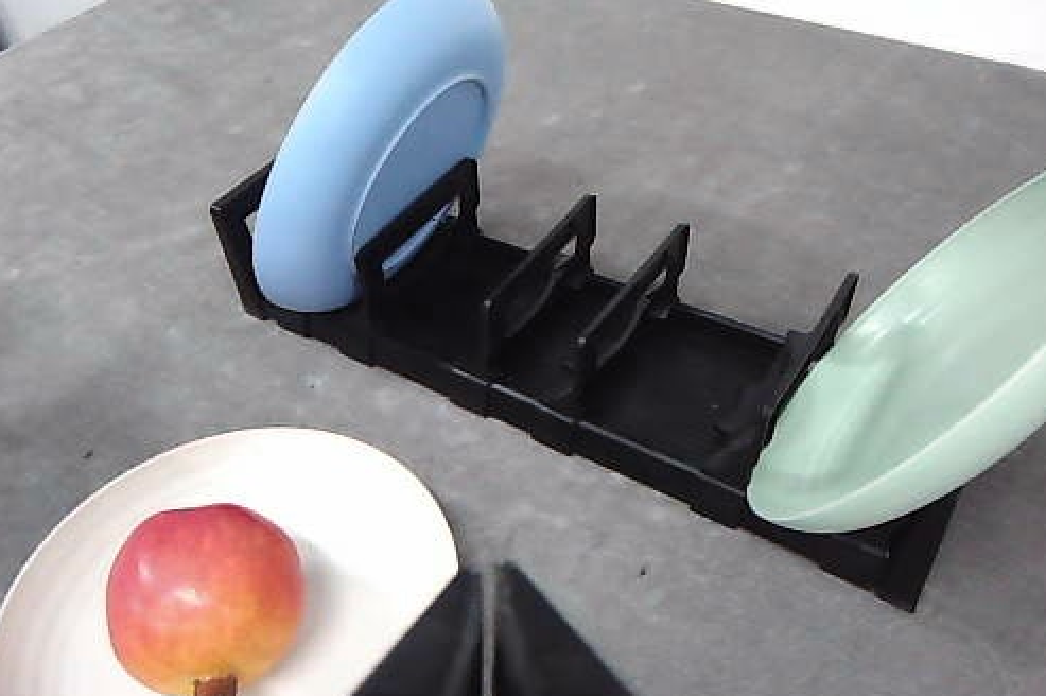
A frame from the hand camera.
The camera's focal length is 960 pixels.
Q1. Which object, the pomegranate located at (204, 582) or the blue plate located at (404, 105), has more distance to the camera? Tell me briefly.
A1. I'd go with the blue plate.

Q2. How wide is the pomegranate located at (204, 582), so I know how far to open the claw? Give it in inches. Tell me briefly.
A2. Looks like 3.1 inches.

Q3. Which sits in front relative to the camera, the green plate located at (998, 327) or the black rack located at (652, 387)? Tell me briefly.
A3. The green plate, by the look of it.

